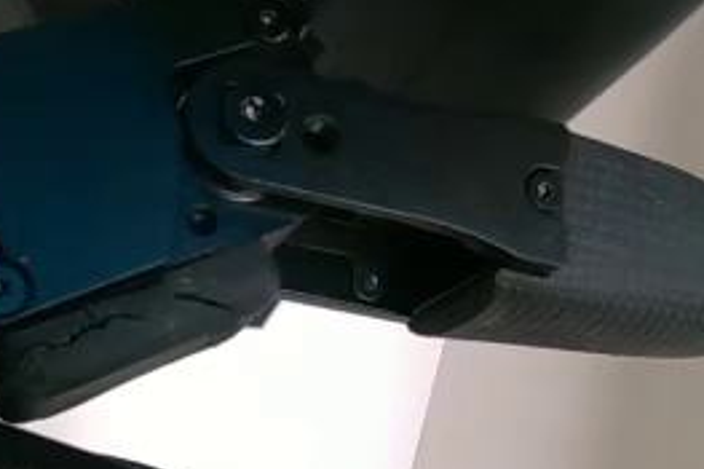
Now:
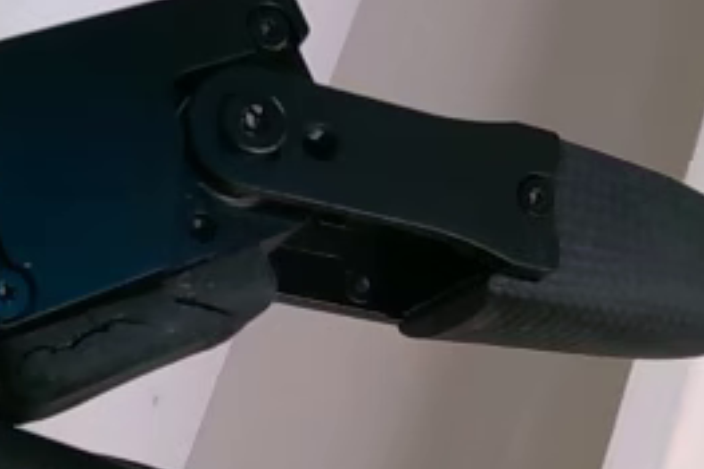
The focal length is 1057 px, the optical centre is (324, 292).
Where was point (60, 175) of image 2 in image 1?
on the gripper
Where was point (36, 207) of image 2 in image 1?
on the gripper
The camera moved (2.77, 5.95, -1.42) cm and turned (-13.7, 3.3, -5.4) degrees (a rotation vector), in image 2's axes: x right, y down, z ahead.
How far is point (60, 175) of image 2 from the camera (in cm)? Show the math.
In image 1: it moves with the camera, so can't triangulate
Depth by eye ≈ 7.8 cm
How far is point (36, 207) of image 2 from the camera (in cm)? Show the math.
In image 1: it moves with the camera, so can't triangulate
Depth by eye ≈ 7.7 cm
